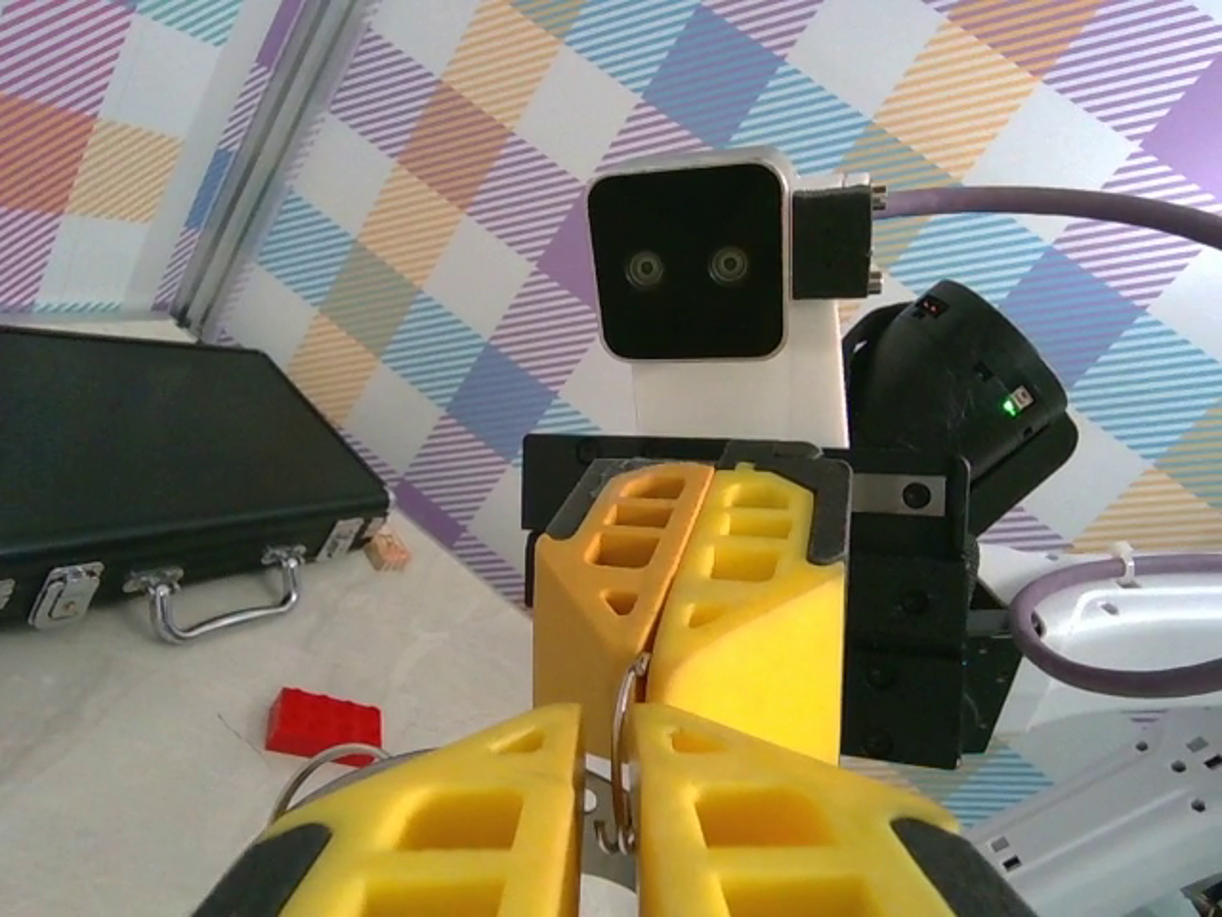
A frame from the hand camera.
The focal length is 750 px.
Q: width check, the red toy brick vs 2 cm: is it wider
A: yes
Q: What's the depth to the black case? Roughly is fine. Use a full sentence.
A: Seen from the camera, the black case lies at a depth of 47 cm.
Q: If I'm looking through this camera, how far away is the red toy brick? Roughly is fine. Use a full sentence.
A: The camera is separated from the red toy brick by 44 cm.
Q: What's the span of the red toy brick along its longest direction? Roughly is fine. Use a full sentence.
A: The overall length of the red toy brick works out to 7 cm.
